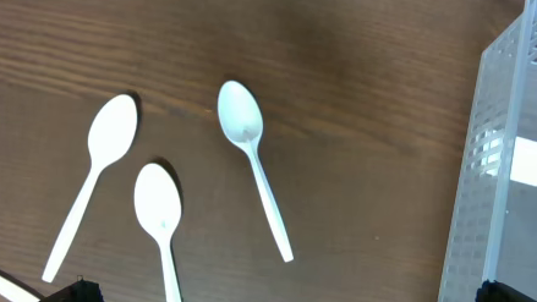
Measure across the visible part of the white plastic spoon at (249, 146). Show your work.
Actual span ≈ 17.1 cm
Endpoints: (228, 81), (288, 261)
Span in the image = √((288 − 228)² + (261 − 81)²) = 190 px
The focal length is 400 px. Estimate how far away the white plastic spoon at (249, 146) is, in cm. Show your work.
Depth = focal length × actual span ÷ span in the image = 400 × 17.1 ÷ 190 = 36.0 cm
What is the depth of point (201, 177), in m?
0.36
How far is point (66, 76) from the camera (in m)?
0.36
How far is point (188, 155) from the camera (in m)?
0.36
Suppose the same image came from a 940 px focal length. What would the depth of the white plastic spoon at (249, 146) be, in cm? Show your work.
Depth = focal length × actual span ÷ span in the image = 940 × 17.1 ÷ 190 = 84.6 cm
